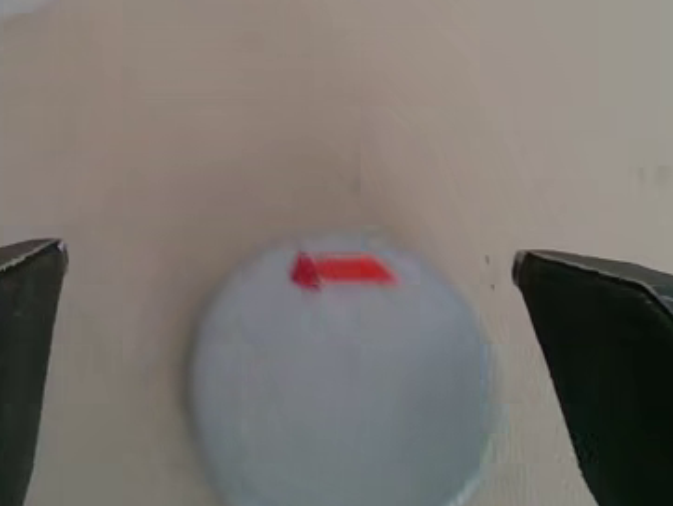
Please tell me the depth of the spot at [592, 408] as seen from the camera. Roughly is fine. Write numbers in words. four inches
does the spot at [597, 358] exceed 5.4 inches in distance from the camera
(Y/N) N
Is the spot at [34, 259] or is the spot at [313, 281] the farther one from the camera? the spot at [313, 281]
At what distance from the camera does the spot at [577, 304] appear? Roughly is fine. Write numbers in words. four inches
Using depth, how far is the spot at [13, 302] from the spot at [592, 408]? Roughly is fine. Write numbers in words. three inches
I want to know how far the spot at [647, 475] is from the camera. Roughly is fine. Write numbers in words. three inches
